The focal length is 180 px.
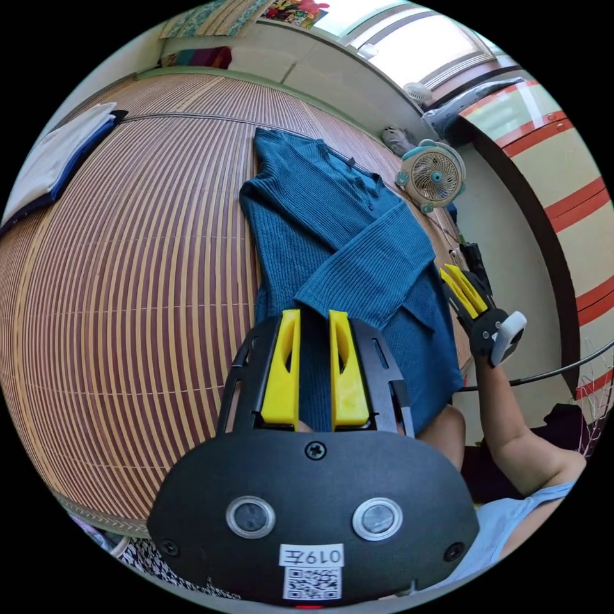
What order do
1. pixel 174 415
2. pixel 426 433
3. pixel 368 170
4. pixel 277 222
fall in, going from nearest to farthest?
1. pixel 174 415
2. pixel 277 222
3. pixel 426 433
4. pixel 368 170

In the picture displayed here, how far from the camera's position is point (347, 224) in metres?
0.32

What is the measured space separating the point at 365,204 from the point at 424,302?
0.29 m

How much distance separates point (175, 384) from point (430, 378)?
50.5 centimetres

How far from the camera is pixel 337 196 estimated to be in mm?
331

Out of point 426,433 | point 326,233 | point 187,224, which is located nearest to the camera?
point 187,224

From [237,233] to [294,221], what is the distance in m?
0.08

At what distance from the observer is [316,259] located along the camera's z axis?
25.7 cm

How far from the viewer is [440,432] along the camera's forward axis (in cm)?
34.5

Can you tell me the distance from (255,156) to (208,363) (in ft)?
1.18

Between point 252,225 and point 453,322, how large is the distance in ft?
2.21

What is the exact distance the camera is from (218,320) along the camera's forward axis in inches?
6.83

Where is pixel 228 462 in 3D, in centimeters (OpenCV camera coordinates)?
(-2.5, 4.7, 4.1)

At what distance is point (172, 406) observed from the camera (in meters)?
0.13

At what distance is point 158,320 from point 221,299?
70 millimetres

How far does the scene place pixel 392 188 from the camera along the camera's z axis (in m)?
0.61

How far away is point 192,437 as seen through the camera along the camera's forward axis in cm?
13.3

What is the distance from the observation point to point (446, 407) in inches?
15.54

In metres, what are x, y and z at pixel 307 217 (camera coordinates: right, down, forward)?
(-0.003, -0.147, 0.257)

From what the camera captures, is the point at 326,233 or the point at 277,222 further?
the point at 326,233

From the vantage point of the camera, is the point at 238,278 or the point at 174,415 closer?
the point at 174,415

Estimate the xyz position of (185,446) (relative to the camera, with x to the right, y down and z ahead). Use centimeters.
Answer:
(-12.6, 13.5, 12.6)
